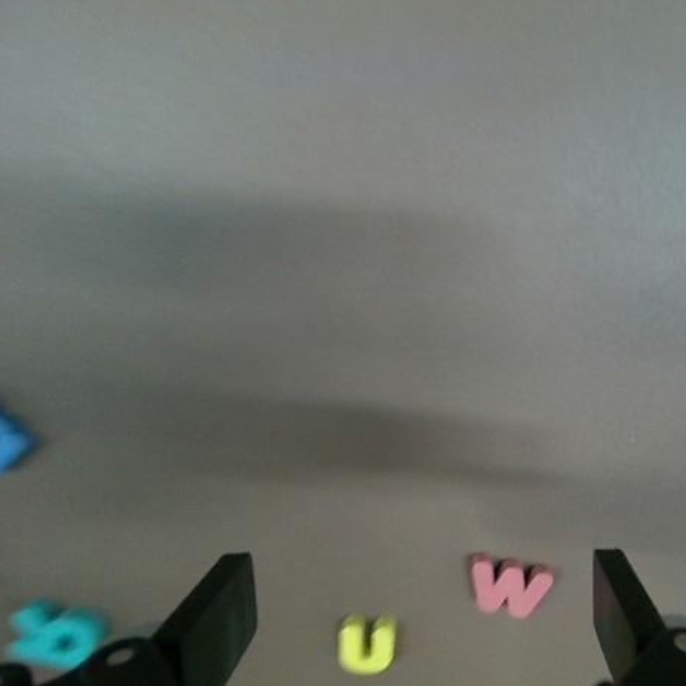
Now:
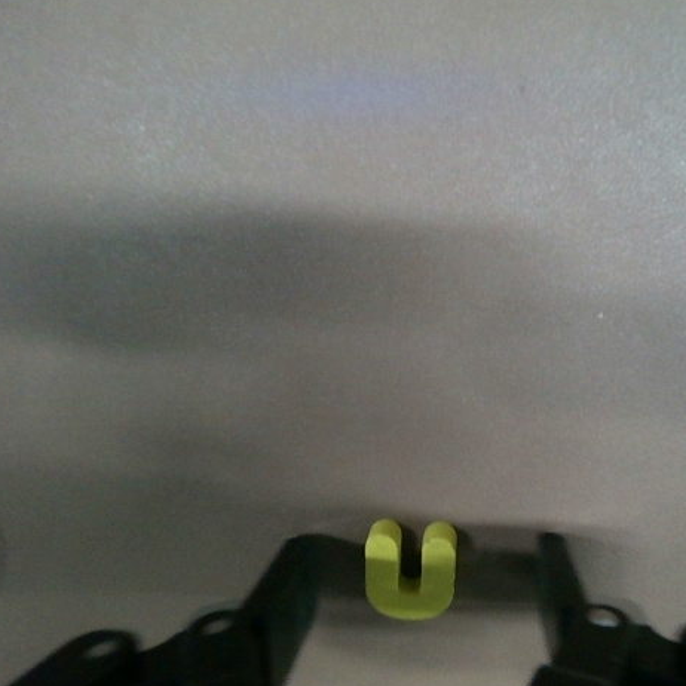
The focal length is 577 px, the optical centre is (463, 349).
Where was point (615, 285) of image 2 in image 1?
[478, 497]
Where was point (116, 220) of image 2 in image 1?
[203, 460]
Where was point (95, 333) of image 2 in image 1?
[189, 518]
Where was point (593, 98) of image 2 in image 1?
[464, 404]
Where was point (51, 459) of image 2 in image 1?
[161, 585]
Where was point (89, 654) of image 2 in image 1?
on the gripper
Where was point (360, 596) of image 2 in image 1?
[339, 660]
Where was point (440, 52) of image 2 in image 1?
[381, 380]
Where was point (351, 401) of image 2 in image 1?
[333, 555]
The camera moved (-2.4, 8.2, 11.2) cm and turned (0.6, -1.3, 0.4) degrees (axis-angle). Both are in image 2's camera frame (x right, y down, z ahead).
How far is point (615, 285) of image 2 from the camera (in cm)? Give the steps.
Match in image 1: (478, 497)
Lens distortion: small
Corrected for the turn = (478, 497) rotated by (-0.6, 1.3, -0.4) degrees = (492, 503)
Shift in y = 503 - 285 = 218 px
Pixels from centre = 503 - 349 = 154 px
Depth = (focal length * move down - pixels from centre * move ahead) / shift = (577 * 8.2 - 154 * 11.2) / 218 = (4731.4 - 1724.8) / 218 = 3006.6 / 218 = 13.8 cm
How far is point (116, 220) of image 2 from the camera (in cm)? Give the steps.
Match in image 1: (203, 460)
Lens distortion: small
Corrected for the turn = (203, 460) rotated by (-0.6, 1.3, -0.4) degrees = (219, 467)
Shift in y = 467 - 220 = 247 px
Pixels from centre = 467 - 349 = 118 px
Depth = (focal length * move down - pixels from centre * move ahead) / shift = (577 * 8.2 - 118 * 11.2) / 247 = (4731.4 - 1321.6) / 247 = 3409.8 / 247 = 13.8 cm
